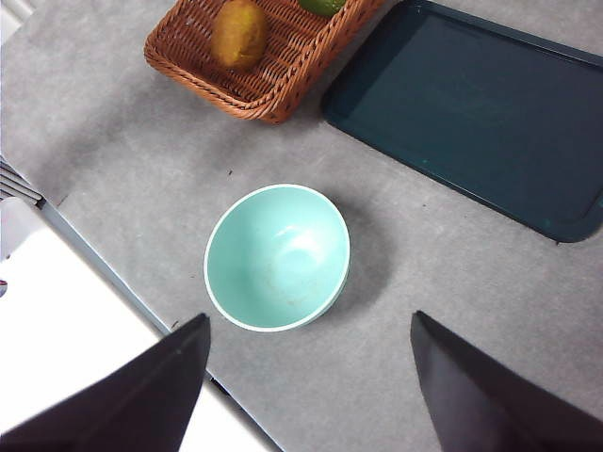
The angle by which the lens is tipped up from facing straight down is 28 degrees.
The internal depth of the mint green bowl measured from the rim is 5.7 centimetres.
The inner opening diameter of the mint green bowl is 11.1 centimetres.
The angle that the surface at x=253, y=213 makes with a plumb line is 13 degrees.
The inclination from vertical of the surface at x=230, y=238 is 12 degrees.
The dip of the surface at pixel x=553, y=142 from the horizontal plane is 1 degree.
